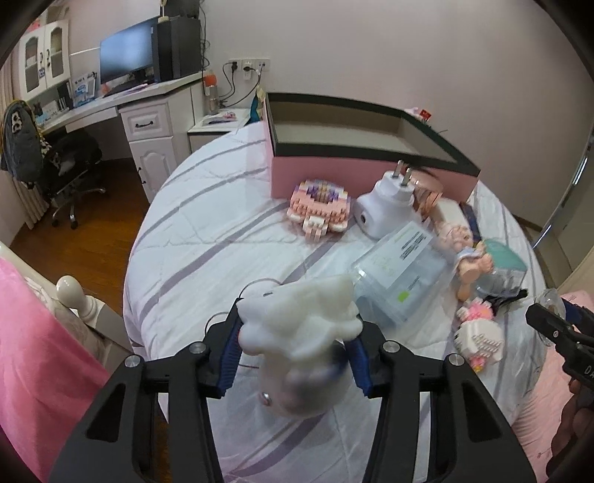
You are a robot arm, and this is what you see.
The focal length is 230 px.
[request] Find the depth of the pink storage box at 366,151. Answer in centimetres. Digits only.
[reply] 19.8
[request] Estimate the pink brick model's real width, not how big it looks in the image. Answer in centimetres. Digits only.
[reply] 5.1
